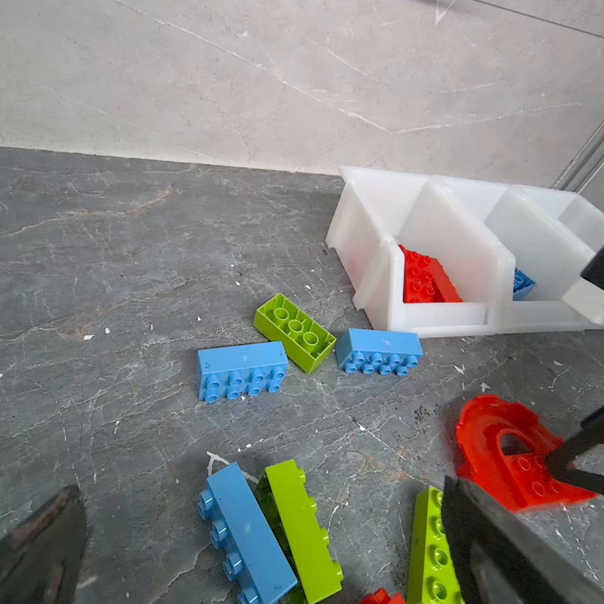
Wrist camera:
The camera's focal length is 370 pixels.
Centering the claw on the blue brick at (257, 566) means moving it 5mm to the left and 102mm down.
The lime green brick at (289, 507) appears at a camera distance of 202mm.
Taken left-right from the claw, the lime green brick at (289, 507) is located 12mm to the right.
Only counting the approach direction, the blue brick at (257, 566) is forward of the fingertip plane by 45mm.
